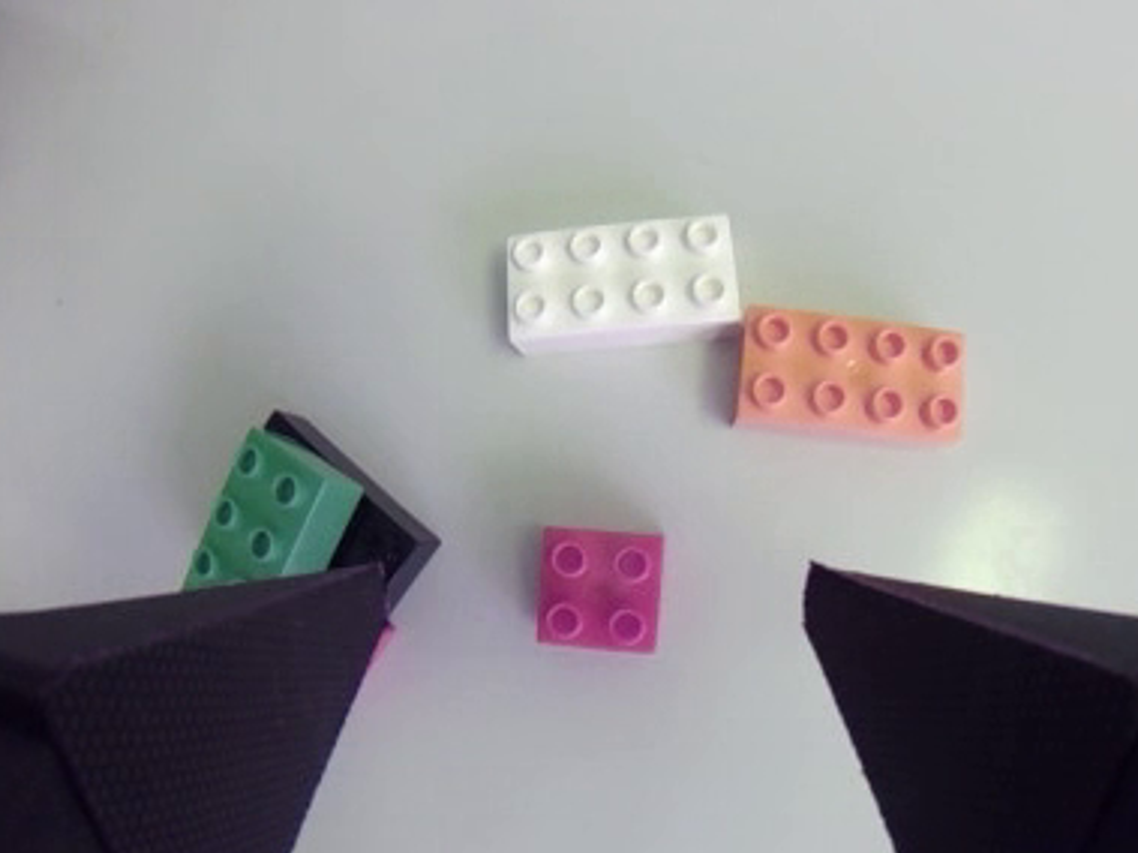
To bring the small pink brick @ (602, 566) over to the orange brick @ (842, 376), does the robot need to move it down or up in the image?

Up.

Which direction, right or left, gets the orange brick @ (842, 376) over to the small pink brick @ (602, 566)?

Left.

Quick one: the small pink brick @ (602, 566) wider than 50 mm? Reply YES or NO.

NO.

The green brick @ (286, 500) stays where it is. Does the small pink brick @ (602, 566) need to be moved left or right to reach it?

Left.

